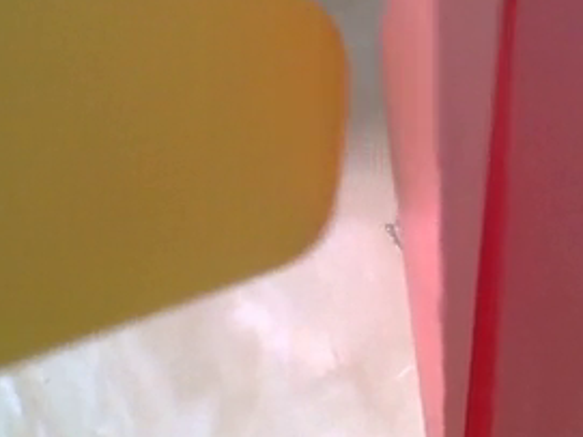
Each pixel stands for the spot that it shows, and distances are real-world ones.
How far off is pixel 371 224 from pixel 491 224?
0.024 metres

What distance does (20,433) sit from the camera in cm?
22.2

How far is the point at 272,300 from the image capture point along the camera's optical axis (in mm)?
155

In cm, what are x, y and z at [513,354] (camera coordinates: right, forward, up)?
(3.1, 11.4, -1.9)

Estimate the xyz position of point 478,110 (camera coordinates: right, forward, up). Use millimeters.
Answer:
(28, 123, 16)

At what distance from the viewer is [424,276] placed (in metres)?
0.128

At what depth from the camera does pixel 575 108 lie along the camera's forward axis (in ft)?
0.364

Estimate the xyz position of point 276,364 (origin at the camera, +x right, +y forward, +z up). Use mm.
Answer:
(-2, 152, -26)

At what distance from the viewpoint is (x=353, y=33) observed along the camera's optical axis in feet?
0.472

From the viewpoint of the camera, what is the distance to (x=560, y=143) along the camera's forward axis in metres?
0.112

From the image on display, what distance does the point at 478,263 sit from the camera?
0.120m

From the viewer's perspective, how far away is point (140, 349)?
185 millimetres

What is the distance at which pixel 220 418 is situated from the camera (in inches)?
6.41

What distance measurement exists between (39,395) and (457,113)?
136 mm
